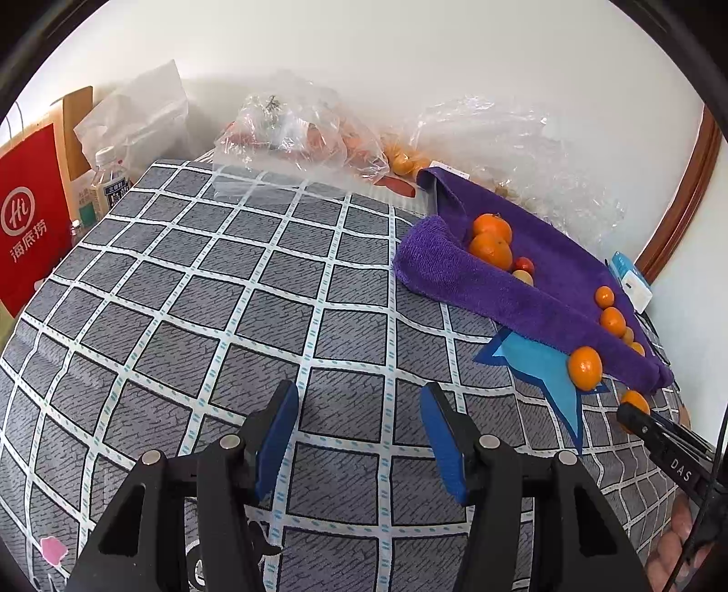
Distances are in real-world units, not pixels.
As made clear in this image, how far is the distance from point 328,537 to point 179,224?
8.50 inches

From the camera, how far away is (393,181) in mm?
328

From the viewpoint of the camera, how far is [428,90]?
0.331 meters

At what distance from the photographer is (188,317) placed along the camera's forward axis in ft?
0.420

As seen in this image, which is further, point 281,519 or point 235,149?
point 235,149

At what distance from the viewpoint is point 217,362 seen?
118mm

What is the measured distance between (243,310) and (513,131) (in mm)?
452

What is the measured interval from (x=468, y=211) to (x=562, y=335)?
0.192 meters

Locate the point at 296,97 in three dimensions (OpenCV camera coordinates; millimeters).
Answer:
(-77, -267, 258)

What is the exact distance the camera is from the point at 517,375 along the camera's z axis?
16.3cm

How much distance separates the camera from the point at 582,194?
33.2 centimetres

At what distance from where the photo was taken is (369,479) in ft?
0.334

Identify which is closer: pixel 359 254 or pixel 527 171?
pixel 359 254

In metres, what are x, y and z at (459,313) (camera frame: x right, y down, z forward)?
(0.069, -0.002, 0.186)

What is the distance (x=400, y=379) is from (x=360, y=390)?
22mm

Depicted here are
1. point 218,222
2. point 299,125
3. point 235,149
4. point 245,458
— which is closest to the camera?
point 245,458

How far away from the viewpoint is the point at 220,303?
0.140 meters

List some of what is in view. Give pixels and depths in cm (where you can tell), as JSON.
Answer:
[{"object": "towel", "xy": [546, 255], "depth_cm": 31.2}, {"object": "bottle", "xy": [107, 182]}, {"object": "red paper bag", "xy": [32, 219]}]
